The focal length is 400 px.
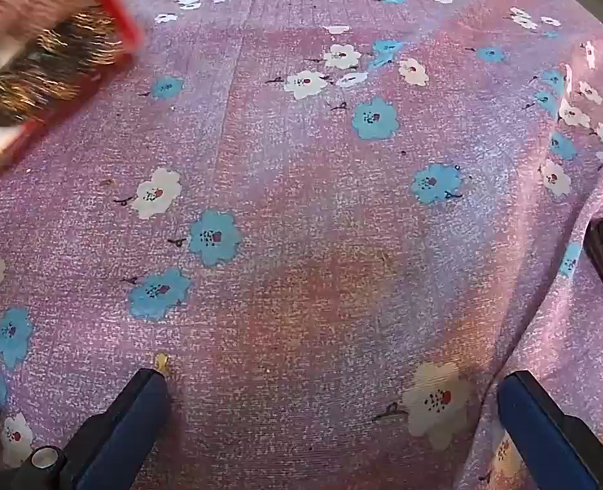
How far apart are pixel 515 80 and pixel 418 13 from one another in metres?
0.108

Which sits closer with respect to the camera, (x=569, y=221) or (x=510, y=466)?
(x=510, y=466)

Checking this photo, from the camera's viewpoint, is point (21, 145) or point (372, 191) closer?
point (372, 191)

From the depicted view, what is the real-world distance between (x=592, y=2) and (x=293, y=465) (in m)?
4.011

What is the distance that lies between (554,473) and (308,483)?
0.212ft

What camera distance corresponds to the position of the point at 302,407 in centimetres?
10.9

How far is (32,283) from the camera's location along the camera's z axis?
0.466 feet

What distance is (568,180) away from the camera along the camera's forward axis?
0.154 meters

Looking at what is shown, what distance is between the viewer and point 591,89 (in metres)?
0.201

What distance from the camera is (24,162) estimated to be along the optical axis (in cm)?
19.0

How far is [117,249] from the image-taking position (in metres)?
0.148

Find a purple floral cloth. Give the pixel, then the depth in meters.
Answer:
[342, 200], 0.153 meters

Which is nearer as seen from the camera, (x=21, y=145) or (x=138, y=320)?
(x=138, y=320)

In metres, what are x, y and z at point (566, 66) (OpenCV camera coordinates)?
(0.162, -0.114, 0.189)

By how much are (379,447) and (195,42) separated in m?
0.265

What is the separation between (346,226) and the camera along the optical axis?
0.146 meters

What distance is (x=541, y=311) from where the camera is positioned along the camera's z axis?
0.116m

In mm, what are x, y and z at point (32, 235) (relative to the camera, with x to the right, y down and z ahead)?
(-128, -5, 157)
